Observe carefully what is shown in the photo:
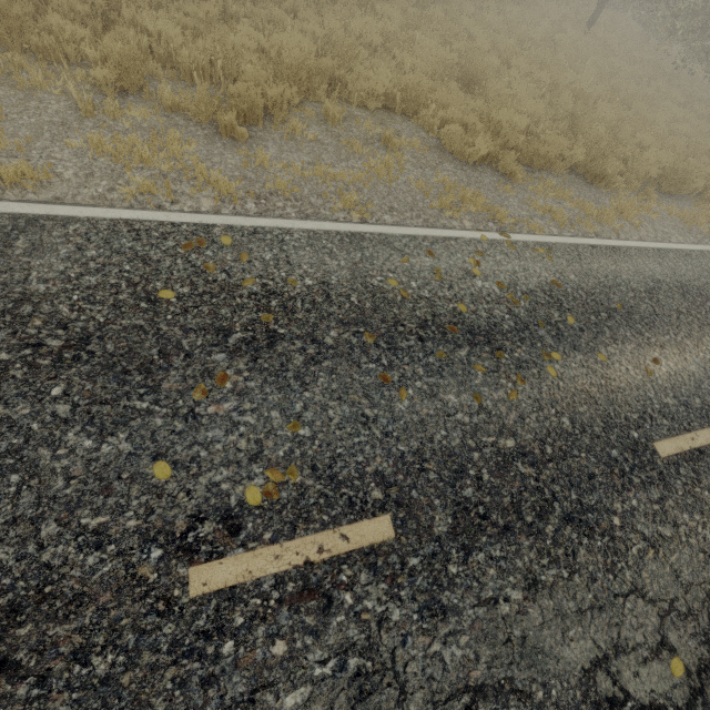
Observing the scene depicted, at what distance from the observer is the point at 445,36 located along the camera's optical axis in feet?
33.0

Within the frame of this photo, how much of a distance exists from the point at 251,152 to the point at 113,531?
5098 mm

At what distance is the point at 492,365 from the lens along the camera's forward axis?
4109 millimetres

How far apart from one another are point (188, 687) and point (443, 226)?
5834mm

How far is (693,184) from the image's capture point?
9.48 meters

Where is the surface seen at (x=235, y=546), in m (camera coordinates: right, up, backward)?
(-0.84, -1.35, -2.51)

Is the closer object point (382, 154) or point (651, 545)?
point (651, 545)

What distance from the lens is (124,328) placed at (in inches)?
123

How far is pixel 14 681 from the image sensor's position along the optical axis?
1.92 metres

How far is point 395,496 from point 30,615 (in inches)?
96.1

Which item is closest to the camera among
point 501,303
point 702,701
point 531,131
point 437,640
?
point 437,640

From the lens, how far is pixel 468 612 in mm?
2729

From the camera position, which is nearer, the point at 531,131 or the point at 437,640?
the point at 437,640

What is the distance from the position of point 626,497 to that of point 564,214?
5.26m

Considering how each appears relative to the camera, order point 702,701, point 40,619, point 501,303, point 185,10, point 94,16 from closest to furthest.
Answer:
point 40,619 < point 702,701 < point 501,303 < point 94,16 < point 185,10

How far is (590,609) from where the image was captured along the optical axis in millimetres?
3014

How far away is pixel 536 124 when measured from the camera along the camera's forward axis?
27.7 ft

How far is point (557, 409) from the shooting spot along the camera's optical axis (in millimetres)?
4039

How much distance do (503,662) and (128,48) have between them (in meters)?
7.89

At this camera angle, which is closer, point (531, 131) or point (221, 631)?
point (221, 631)

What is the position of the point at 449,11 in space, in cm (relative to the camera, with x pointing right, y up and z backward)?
(300, 1086, -1123)

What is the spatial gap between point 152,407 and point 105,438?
37 cm

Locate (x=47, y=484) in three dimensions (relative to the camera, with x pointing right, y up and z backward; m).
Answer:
(-2.07, -0.87, -2.39)
